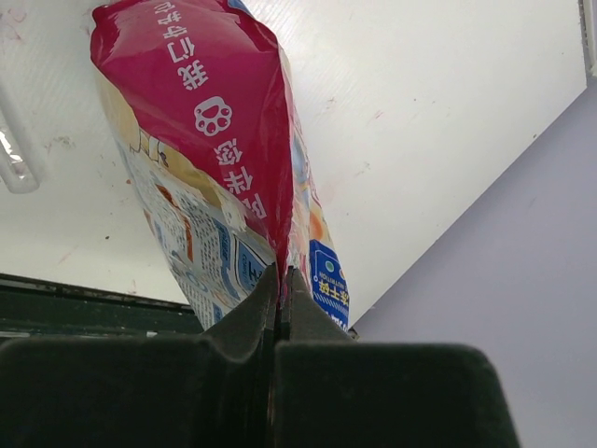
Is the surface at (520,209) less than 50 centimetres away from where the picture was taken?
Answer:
nope
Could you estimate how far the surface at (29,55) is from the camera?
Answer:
approximately 28.5 centimetres
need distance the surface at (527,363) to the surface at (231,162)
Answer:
approximately 73.6 centimetres
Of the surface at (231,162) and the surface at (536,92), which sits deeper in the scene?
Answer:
the surface at (536,92)
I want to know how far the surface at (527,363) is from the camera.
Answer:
approximately 67.1 centimetres
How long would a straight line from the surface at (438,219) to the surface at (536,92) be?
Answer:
approximately 28.1 centimetres
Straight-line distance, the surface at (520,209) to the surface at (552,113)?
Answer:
approximately 19.3 centimetres
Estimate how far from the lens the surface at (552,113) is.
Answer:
approximately 70.0 centimetres
